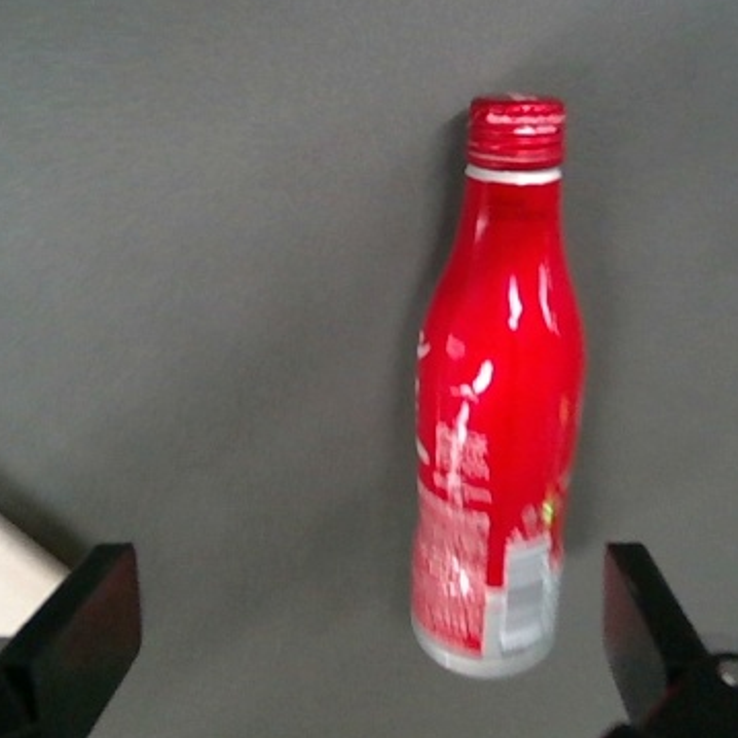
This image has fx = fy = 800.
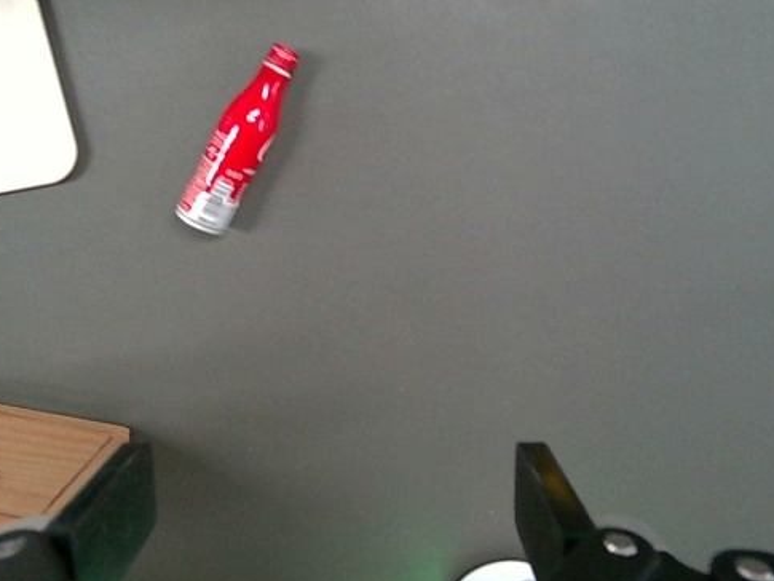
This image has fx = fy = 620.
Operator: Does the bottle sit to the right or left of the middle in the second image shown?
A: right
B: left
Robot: B
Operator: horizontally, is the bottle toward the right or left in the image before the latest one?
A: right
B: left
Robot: A
